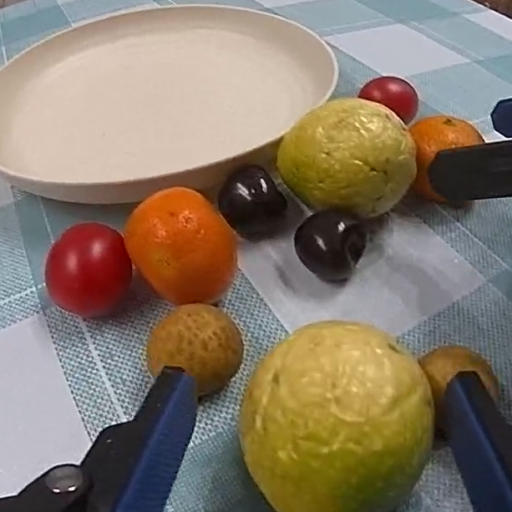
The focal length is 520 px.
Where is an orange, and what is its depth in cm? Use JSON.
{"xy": [181, 246], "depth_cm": 14.7}
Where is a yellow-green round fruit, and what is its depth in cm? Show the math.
Pixel: (348, 156)
Edge pixels: (304, 115), (396, 202)
Apparent size = √((396 − 304)² + (202 − 115)²) = 127 px
Physical size ≈ 4.7 cm
Distance = focal length × physical size / apparent size = 520 × 4.7 / 127 = 19.2 cm
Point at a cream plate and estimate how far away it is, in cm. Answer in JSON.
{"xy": [125, 107], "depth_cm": 25.8}
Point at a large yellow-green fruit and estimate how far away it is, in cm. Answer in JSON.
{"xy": [334, 408], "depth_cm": 10.2}
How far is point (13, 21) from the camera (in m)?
0.379
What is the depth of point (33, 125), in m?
0.243
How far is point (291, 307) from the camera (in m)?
0.177
